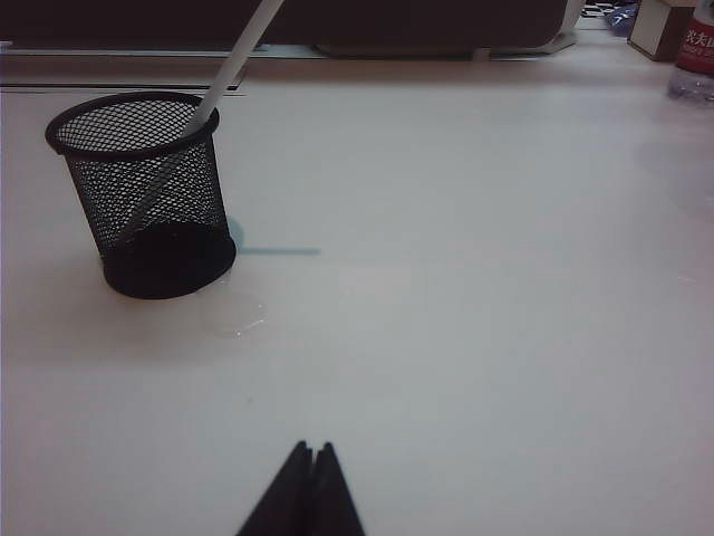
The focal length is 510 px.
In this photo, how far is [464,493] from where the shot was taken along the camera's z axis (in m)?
0.217

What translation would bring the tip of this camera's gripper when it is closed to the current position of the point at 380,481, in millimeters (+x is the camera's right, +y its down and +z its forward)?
(17, 56, 124)

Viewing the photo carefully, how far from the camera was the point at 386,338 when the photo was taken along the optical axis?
0.287 m

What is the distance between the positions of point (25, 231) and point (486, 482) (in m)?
0.352

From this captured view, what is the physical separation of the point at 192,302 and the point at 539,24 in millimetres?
626

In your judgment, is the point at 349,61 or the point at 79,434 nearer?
the point at 79,434

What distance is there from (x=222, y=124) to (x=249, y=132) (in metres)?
0.036

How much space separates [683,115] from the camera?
57.6cm

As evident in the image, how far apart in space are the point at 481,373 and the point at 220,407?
0.135 meters

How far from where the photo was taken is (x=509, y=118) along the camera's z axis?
0.556 meters

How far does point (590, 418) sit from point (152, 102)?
0.308m

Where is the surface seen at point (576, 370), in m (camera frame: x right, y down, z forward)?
(0.114, 0.055, 0.272)

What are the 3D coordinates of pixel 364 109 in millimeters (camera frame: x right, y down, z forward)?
(1, -175, 569)

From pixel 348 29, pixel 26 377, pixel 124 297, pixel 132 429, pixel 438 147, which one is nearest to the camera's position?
pixel 132 429

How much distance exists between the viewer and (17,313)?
29.9 cm

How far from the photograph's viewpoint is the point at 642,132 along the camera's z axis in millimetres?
535

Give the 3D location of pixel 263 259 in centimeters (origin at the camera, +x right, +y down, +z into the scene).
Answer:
(-6.8, -0.5, 34.6)

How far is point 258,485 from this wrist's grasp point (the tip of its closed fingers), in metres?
0.139

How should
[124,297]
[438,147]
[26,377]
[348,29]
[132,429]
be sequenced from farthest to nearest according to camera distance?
[348,29] > [438,147] > [124,297] > [26,377] > [132,429]

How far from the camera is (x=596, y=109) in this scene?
0.583 m

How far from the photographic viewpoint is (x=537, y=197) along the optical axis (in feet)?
1.380

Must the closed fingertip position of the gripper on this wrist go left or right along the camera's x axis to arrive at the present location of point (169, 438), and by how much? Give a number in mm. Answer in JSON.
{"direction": "left", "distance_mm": 81}

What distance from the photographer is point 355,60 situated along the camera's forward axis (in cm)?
71.7

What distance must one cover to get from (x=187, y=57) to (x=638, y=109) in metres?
0.587

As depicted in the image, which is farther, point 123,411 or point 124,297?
point 124,297

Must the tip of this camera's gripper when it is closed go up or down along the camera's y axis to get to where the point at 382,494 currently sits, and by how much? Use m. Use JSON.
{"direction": "down", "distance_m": 0.059}

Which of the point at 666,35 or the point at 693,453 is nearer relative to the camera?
the point at 693,453
